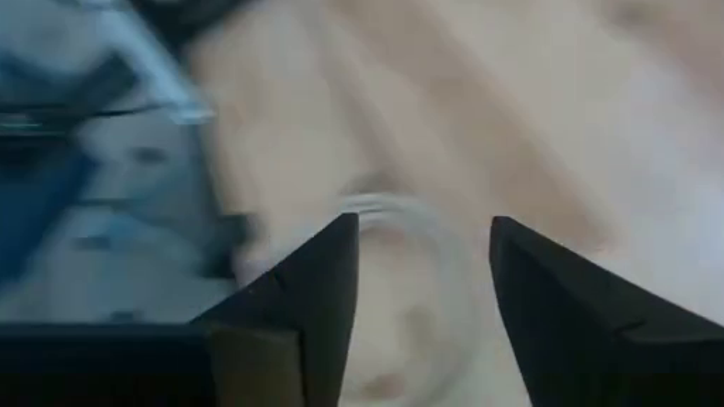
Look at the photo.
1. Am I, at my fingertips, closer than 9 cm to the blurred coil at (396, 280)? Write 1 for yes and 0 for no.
0
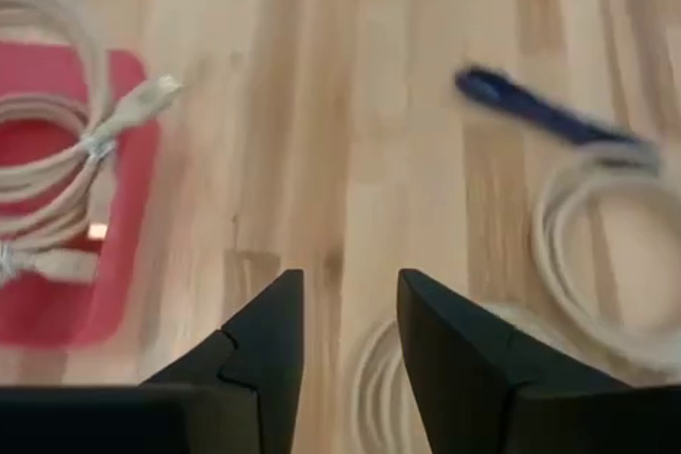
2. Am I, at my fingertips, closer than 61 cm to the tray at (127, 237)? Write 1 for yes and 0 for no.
1
